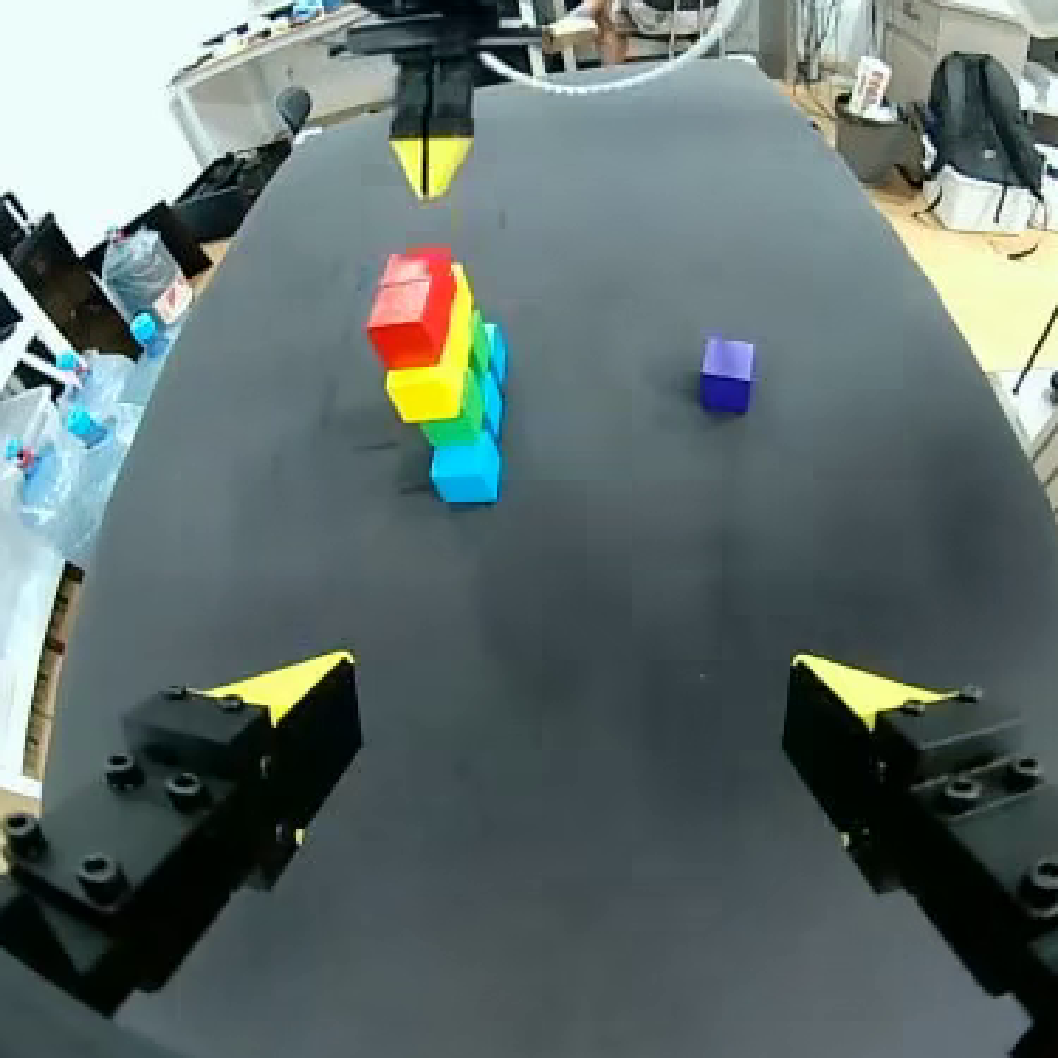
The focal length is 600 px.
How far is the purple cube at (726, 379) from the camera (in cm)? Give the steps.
Real size: about 4.2 cm
Edge pixels: (722, 411), (731, 341)
Size in pixels = sqrt((731 - 722)^2 + (411 - 341)^2) = 71 px
Distance = focal length * real size / size in pixels = 600 * 4.2 / 71 = 35.5 cm
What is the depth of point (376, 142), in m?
0.687
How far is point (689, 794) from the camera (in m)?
0.233
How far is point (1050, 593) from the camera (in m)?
0.247
